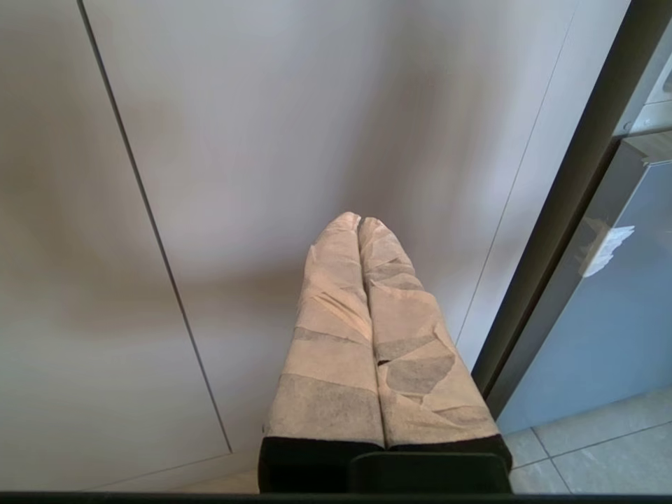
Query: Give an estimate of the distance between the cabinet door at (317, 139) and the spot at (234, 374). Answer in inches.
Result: 15.9 in
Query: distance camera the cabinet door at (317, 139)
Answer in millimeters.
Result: 451 mm
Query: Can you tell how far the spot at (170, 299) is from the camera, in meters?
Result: 0.535 m
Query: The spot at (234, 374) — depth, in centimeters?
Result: 68.7 cm
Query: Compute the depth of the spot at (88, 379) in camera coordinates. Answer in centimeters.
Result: 58.9 cm
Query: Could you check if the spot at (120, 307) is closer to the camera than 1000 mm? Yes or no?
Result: yes
